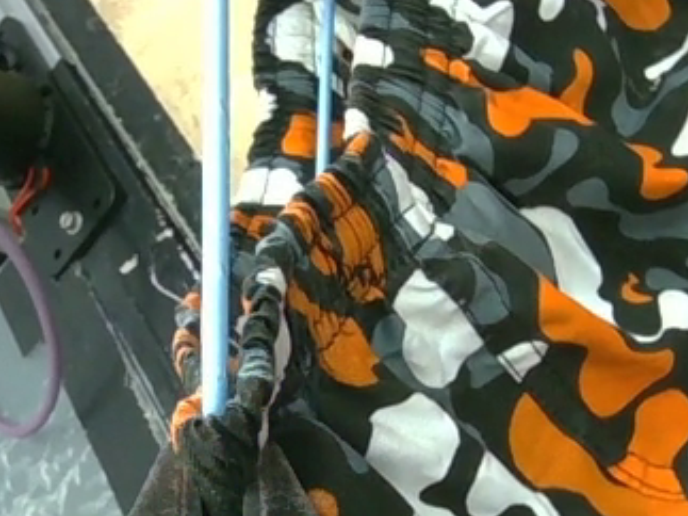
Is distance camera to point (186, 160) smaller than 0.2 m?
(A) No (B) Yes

(A) No

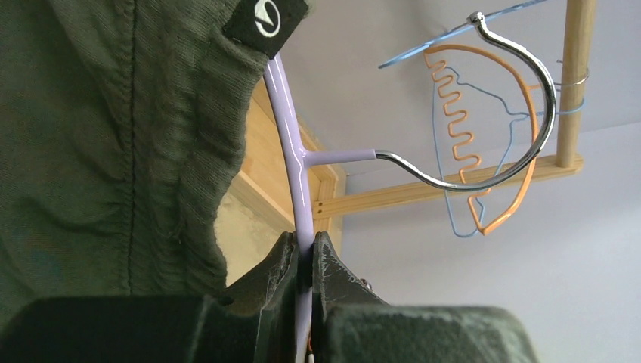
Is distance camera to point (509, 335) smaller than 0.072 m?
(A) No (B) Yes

(B) Yes

